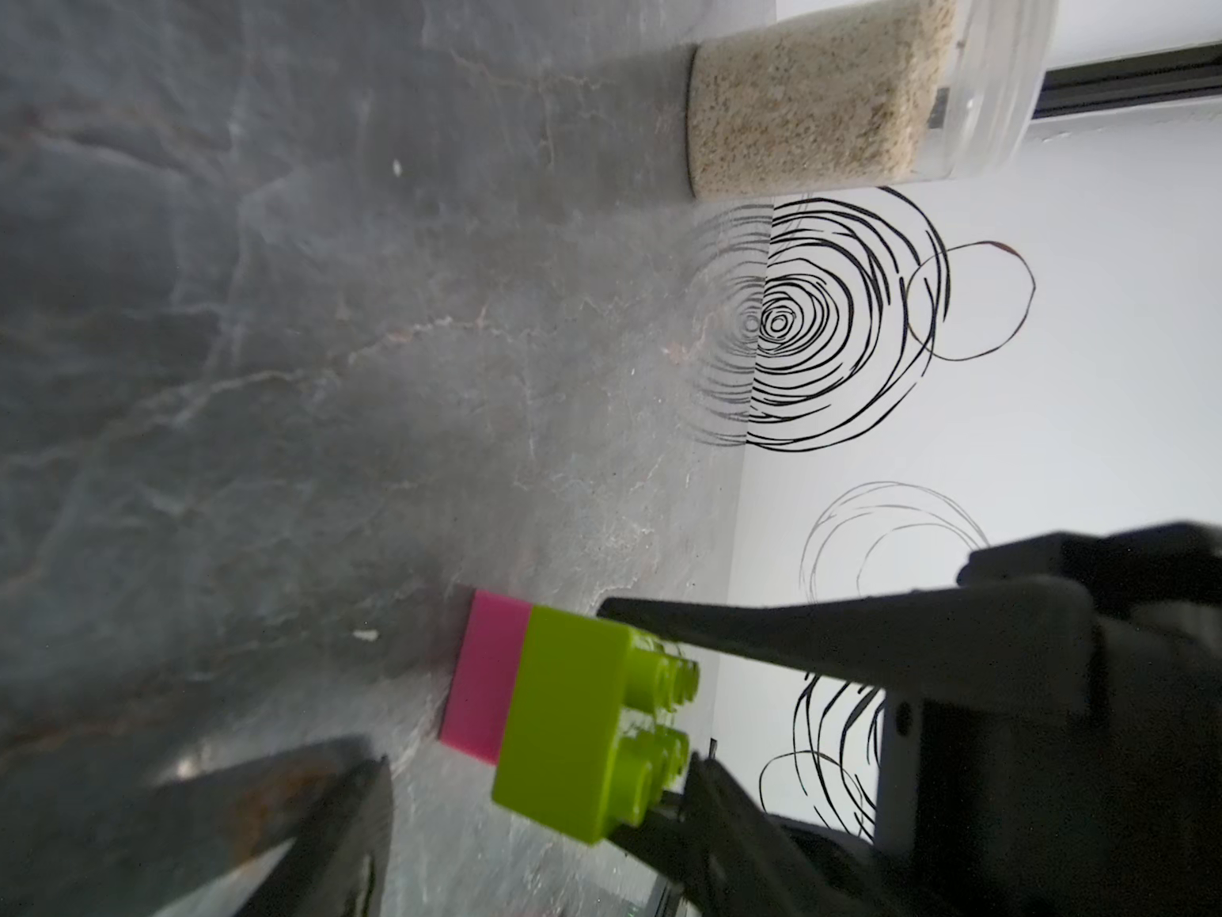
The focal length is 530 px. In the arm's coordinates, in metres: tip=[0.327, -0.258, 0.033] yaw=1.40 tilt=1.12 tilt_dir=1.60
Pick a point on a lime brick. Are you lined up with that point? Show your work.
Lime brick: at (568, 722)
Spot straight below the gripper: (416, 732)
Error right in the image ≈ -0.002 m
Error up in the image ≈ 0.016 m
Image right, in the arm's axes = (cos(yaw), sin(yaw)) = (cos(1.40), sin(1.40)) = (0.170, 0.985)
Image up, in the arm's axes = (-sin(yaw), cos(yaw)) = (-0.985, 0.170)
Move = error right · image right + error up · image up = -0.002 · (0.170, 0.985) + 0.016 · (-0.985, 0.170) = (-0.016, 0.001) m
Goal = tip + move = (0.327, -0.258) + (-0.016, 0.001) = (0.311, -0.257) m
Distance to move = √((-0.016)² + 0.001²) = 0.016 m
Lined up (within 0.02 m)? 0.016 < 0.02, so yes
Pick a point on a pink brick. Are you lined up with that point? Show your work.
Pink brick: at (487, 682)
Spot straight below the gripper: (416, 732)
Error right in the image ≈ 0.013 m
Error up in the image ≈ 0.005 m
Image right, in the arm's axes = (cos(yaw), sin(yaw)) = (cos(1.40), sin(1.40)) = (0.170, 0.985)
Image up, in the arm's axes = (-sin(yaw), cos(yaw)) = (-0.985, 0.170)
Move = error right · image right + error up · image up = 0.013 · (0.170, 0.985) + 0.005 · (-0.985, 0.170) = (-0.003, 0.014) m
Goal = tip + move = (0.327, -0.258) + (-0.003, 0.014) = (0.324, -0.244) m
Distance to move = √((-0.003)² + 0.014²) = 0.014 m
Lined up (within 0.02 m)? 0.014 < 0.02, so yes
